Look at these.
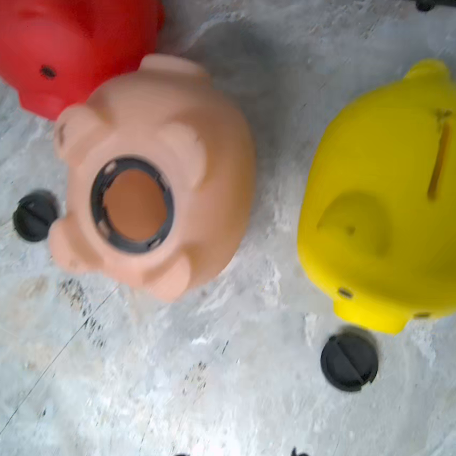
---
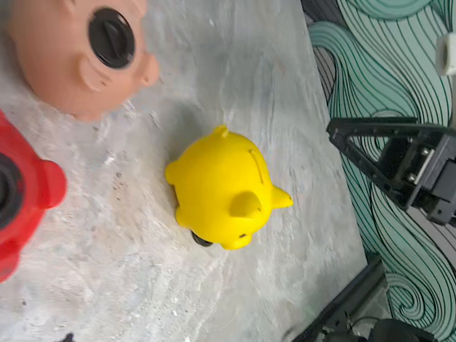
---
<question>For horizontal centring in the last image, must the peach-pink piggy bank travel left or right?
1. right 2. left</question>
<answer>1</answer>
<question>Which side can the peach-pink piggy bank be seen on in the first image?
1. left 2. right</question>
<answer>1</answer>
